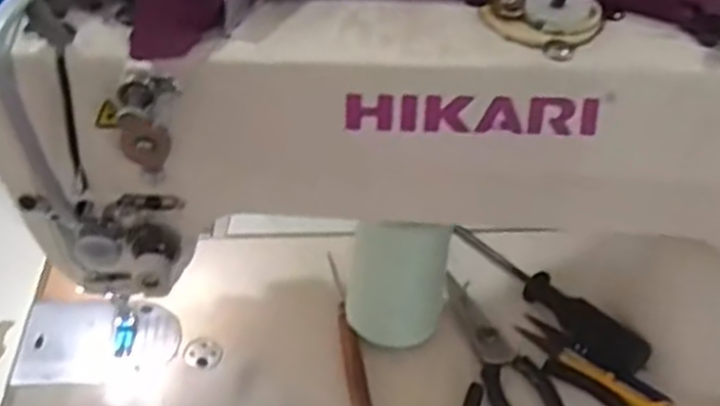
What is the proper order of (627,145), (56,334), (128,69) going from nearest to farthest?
(128,69), (627,145), (56,334)

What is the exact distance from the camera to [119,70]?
0.327 metres

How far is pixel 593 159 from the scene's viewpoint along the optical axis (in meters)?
0.361

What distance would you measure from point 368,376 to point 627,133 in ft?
0.680

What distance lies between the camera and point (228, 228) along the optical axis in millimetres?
568

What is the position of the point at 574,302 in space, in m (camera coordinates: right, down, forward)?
(0.136, 0.063, 0.504)

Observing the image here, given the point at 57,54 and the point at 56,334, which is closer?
the point at 57,54

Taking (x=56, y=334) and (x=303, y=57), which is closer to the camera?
(x=303, y=57)

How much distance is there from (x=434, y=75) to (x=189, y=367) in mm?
247

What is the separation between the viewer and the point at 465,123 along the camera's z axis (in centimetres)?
34.3

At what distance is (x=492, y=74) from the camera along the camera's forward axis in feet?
1.105

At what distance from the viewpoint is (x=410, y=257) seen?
0.444m

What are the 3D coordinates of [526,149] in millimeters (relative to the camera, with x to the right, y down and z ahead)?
(74, -24, 353)

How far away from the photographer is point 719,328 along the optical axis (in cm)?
43.3

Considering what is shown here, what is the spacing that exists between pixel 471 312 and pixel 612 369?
89 millimetres

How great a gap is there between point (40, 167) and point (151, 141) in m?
0.049

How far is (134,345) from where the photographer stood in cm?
47.9

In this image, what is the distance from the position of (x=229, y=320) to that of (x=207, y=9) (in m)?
0.229

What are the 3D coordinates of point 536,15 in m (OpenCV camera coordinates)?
(0.079, -0.084, 0.351)

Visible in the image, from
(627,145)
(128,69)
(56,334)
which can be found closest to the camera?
(128,69)

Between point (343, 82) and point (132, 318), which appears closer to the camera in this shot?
point (343, 82)

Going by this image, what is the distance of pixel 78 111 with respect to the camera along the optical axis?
33.7cm

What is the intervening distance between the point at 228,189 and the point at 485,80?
5.05 inches
